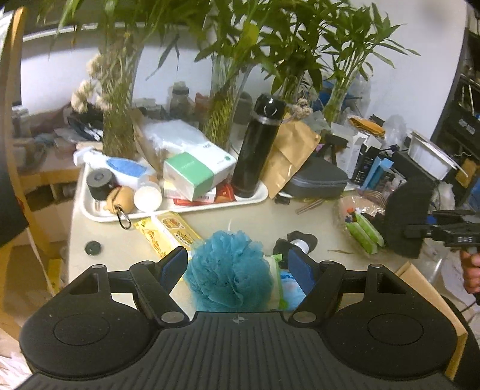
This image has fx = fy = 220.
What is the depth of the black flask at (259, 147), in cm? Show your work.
True span ≈ 6.0 cm
Opposite edges: (243, 142), (269, 151)
Span in pixels = √((269 - 243)² + (151 - 142)²) = 28 px
Depth = focal length × true span / span in pixels = 220 × 6.0 / 28 = 47.1 cm
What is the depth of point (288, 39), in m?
0.495
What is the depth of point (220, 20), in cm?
38.4
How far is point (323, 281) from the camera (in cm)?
8.1
